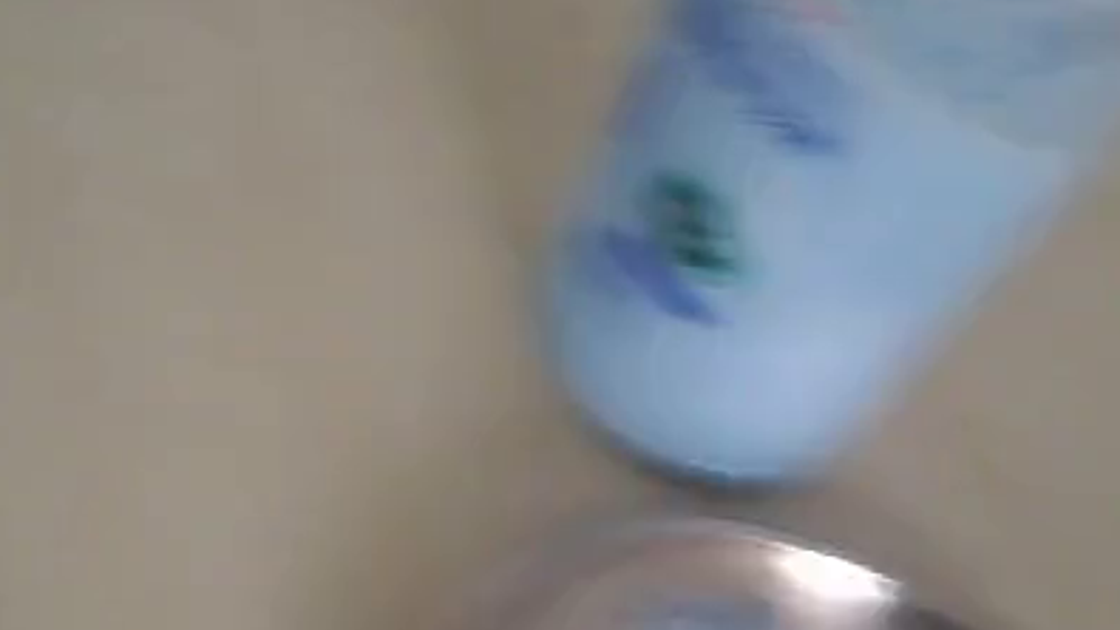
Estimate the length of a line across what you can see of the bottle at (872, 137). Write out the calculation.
True size ≈ 9.2 cm
Opposite edges: (657, 40), (1049, 218)
Apparent size = √((1049 - 657)² + (218 - 40)²) = 431 px
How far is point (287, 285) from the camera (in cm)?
37.7
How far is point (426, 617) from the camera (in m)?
0.34
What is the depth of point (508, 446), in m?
0.37
